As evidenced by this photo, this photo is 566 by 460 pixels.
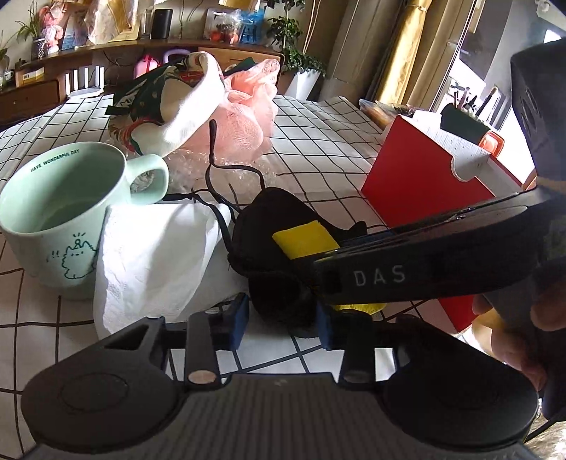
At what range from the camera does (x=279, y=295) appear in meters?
0.151

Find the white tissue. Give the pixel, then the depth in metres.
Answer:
(152, 255), 0.151 metres

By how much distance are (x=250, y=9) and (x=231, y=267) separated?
66.93 inches

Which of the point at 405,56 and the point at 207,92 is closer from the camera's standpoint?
the point at 207,92

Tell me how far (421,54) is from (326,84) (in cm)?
71.0

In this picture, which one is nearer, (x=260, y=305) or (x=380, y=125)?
(x=260, y=305)

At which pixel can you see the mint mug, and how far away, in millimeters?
(60, 212), 141 millimeters

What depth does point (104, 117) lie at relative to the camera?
30.5 cm

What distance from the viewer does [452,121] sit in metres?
0.497

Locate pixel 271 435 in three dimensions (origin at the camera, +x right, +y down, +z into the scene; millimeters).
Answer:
(-2, 40, 42)

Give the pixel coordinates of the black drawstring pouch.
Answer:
[276,248]

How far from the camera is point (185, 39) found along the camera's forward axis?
4.005 feet

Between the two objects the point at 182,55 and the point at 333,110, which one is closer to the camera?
the point at 333,110

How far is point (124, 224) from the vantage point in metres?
0.128

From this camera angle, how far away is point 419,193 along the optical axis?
9.11 inches

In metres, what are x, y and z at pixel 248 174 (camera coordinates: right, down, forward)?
(-0.034, -0.064, 0.274)

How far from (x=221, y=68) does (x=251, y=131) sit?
1.425m

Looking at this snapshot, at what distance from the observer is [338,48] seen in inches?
56.04

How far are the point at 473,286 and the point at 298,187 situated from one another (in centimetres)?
22.5

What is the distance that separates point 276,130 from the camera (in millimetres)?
380
